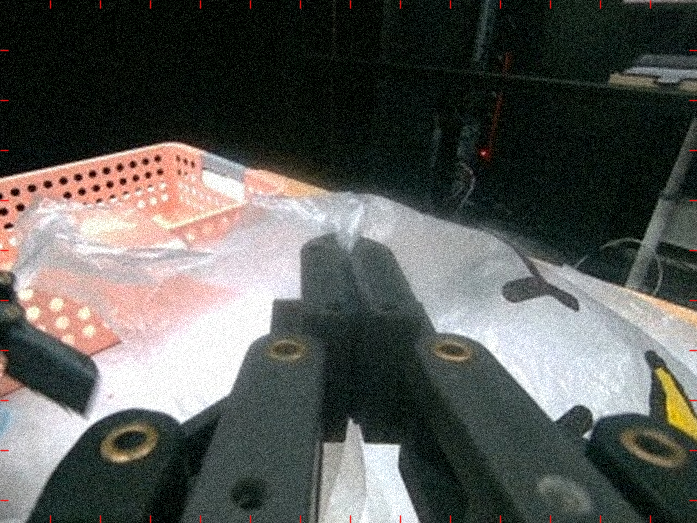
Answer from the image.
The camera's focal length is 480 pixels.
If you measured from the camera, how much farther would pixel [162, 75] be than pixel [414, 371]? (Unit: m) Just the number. 1.032
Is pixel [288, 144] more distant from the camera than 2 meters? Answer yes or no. no
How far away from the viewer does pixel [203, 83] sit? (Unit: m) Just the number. 1.209
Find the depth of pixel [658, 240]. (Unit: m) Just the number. 1.494
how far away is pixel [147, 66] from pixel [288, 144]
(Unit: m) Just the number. 0.477
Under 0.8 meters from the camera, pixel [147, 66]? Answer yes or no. no
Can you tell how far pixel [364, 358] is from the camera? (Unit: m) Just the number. 0.079
